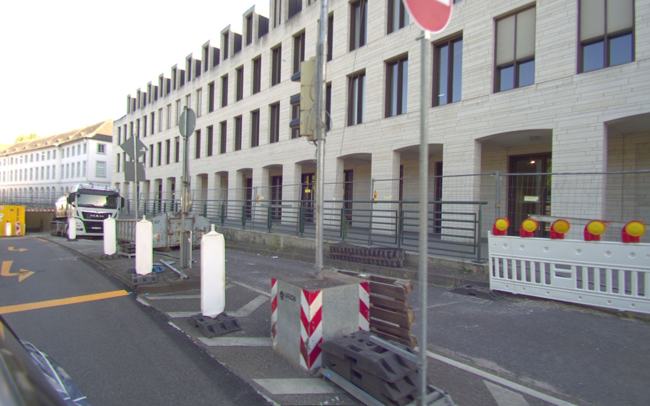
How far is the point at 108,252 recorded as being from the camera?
12096 millimetres

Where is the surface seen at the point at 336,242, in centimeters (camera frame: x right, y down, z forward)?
(55, 134, 1135)

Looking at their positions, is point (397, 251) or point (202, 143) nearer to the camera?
point (397, 251)

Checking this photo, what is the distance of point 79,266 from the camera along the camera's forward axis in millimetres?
9660

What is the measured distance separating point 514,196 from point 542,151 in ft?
6.63

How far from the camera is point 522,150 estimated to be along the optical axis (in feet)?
44.2

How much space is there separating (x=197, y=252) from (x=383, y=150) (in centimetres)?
892

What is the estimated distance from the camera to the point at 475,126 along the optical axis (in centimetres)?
1200

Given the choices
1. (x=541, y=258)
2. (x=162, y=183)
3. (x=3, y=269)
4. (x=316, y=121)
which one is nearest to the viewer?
(x=316, y=121)

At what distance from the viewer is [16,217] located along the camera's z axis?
2952 centimetres

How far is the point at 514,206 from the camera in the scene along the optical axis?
14.0m

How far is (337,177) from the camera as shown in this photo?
1752 cm

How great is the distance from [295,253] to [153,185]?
109ft

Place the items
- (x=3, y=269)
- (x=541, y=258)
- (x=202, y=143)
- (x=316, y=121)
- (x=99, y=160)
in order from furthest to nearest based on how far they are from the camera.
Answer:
(x=99, y=160), (x=202, y=143), (x=3, y=269), (x=541, y=258), (x=316, y=121)

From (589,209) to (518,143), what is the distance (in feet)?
14.6

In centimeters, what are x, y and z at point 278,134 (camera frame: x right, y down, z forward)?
(-270, -426, 2209)

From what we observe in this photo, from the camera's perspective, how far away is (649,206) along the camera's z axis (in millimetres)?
10722

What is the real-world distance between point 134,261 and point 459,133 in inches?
456

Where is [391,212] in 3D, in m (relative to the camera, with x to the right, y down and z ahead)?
(3.12, 0.48, 14.75)

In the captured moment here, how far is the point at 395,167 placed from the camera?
1489cm

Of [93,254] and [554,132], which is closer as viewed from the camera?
[554,132]

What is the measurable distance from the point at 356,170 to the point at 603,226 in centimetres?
1596

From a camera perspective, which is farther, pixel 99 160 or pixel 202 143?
pixel 99 160
